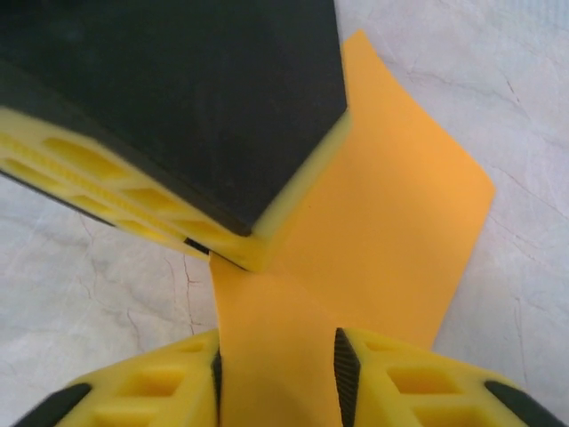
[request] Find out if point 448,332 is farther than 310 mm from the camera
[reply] No
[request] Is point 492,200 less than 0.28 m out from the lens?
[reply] Yes
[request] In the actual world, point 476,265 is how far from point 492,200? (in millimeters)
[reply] Around 39 mm, point to point.
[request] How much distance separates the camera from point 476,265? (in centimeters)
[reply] It's roughly 14.7 cm from the lens.
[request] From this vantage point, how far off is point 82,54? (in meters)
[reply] Depth: 0.031 m.
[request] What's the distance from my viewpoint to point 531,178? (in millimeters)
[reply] The camera is 179 mm from point 531,178.
